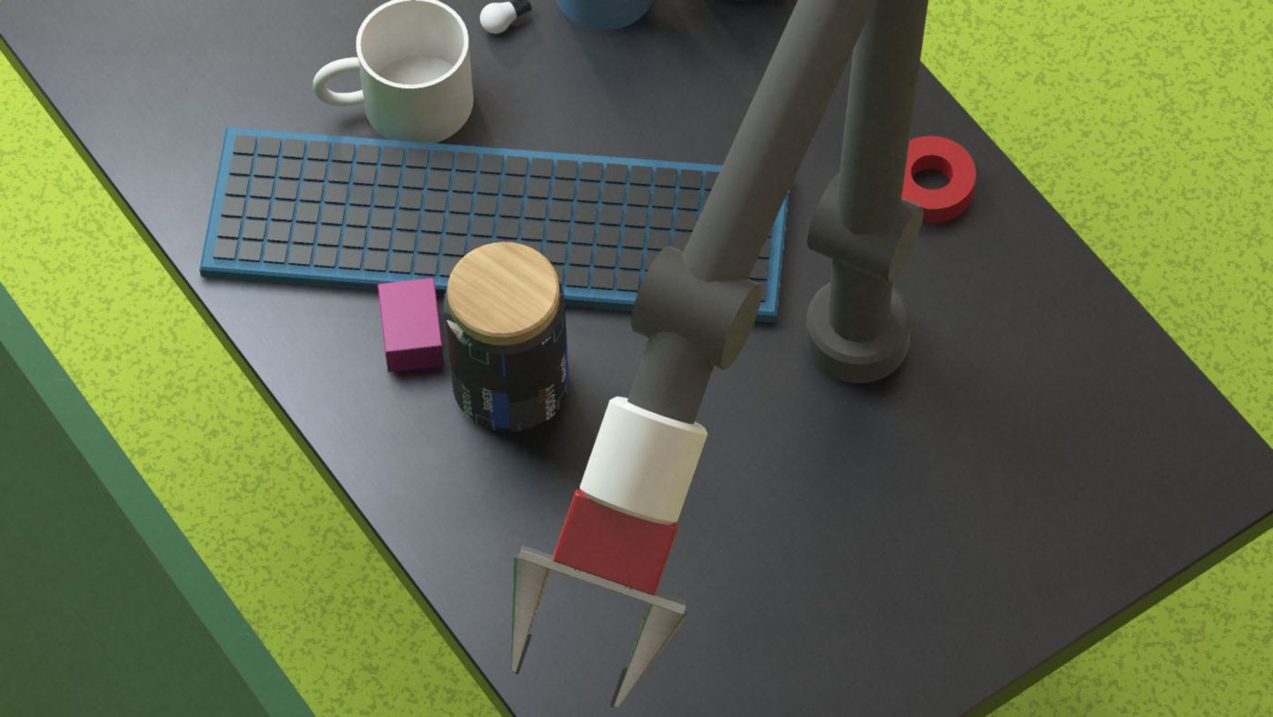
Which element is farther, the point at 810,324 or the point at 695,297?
the point at 810,324

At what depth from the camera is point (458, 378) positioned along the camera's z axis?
2.782 m

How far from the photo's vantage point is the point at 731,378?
111.83 inches

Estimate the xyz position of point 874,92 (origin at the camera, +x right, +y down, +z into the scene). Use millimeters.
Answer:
(159, -178, 2568)

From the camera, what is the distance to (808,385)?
2.837m

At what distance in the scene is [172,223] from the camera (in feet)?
9.571

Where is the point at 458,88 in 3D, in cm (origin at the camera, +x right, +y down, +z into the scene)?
(-13.5, -20.5, 291.6)

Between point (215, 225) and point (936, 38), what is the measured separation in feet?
3.512

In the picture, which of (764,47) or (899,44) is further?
(764,47)

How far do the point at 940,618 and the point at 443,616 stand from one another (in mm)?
354

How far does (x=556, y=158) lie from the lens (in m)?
2.926

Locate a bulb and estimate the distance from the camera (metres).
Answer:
[503,15], 2.988 metres

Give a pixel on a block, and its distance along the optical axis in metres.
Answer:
[410,325], 2.833 metres

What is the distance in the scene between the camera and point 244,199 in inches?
114.45

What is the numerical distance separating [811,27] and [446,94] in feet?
1.906

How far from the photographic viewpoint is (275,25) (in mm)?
3011

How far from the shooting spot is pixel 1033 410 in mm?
2823

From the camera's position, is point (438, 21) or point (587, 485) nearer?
point (587, 485)

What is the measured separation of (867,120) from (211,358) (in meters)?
1.138
